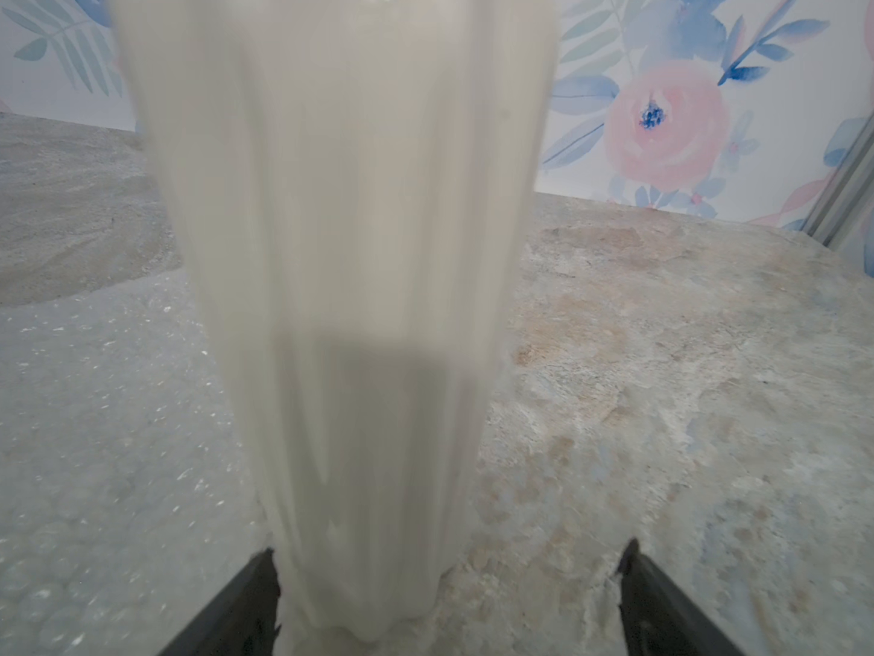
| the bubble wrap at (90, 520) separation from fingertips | 14 centimetres. |
